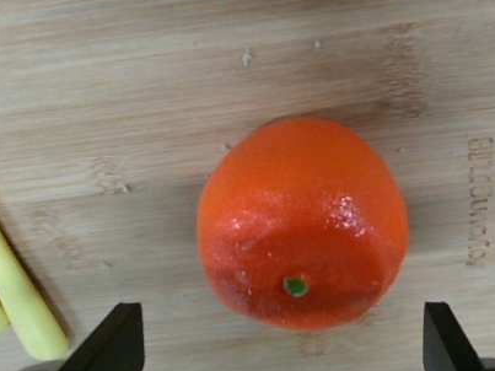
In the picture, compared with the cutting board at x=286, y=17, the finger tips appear lower.
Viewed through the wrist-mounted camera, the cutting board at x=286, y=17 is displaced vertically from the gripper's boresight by 10.2 cm up.
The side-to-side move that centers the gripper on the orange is 0.7 cm to the right.
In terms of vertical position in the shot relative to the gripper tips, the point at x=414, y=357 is further down.
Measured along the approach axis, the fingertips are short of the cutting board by 1.1 cm.
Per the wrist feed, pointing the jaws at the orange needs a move up.
